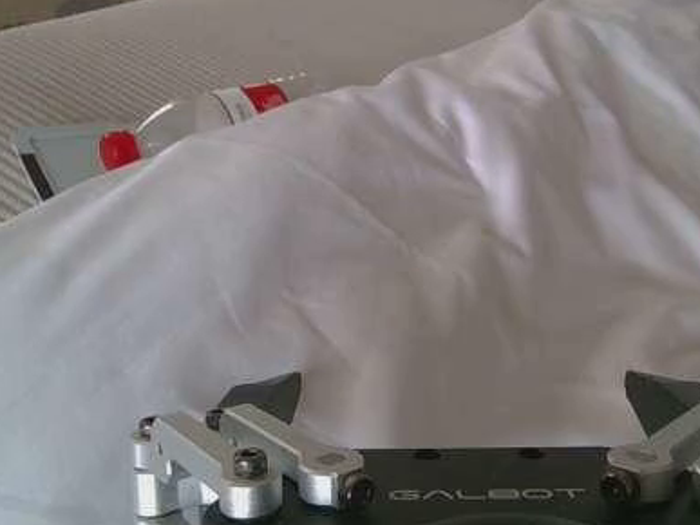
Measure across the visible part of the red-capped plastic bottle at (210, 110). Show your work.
Physical size ≈ 18.5 cm
Opposite edges: (100, 153), (304, 74)
Size in the image = sqrt((304 - 100)^2 + (153 - 74)^2) = 219 px
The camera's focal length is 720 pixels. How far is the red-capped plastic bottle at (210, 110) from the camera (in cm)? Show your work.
Distance = focal length * physical size / size in the image = 720 * 18.5 / 219 = 60.8 cm
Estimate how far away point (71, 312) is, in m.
0.210
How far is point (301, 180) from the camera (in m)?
0.298
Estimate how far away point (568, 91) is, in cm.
48.7
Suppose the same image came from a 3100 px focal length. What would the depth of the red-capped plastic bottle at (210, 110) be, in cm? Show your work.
Distance = focal length * physical size / size in the image = 3100 * 18.5 / 219 = 261.9 cm
